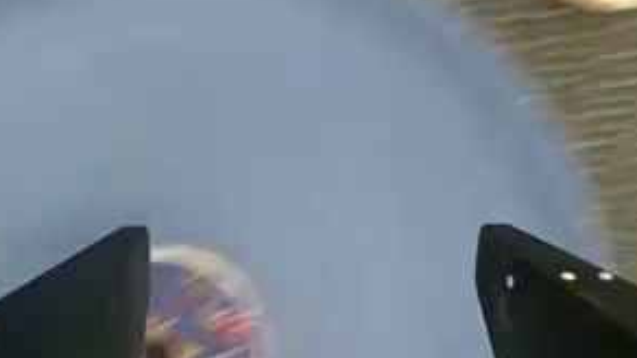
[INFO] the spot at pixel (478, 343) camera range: 0.200 m.
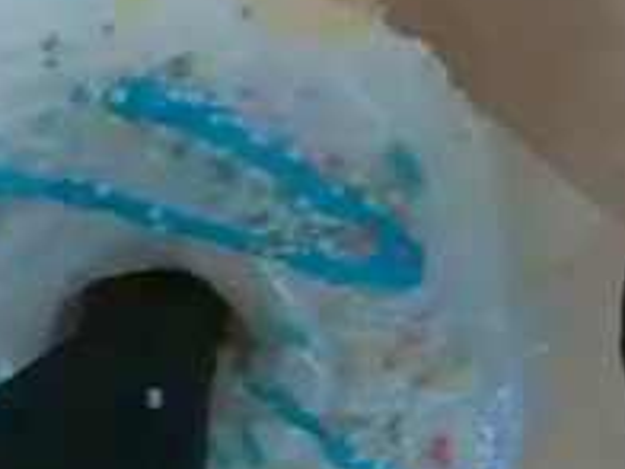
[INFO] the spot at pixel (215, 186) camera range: 0.087 m.
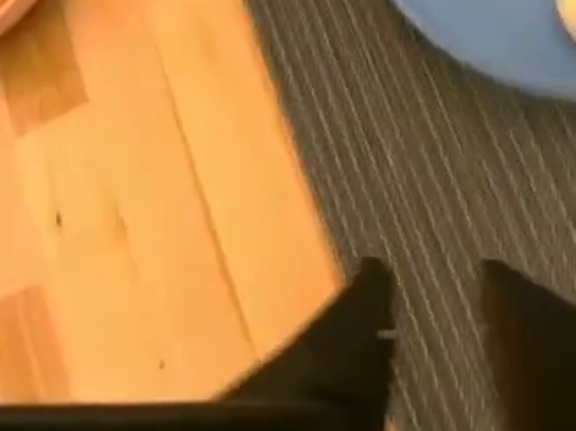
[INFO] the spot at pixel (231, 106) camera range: 0.262 m.
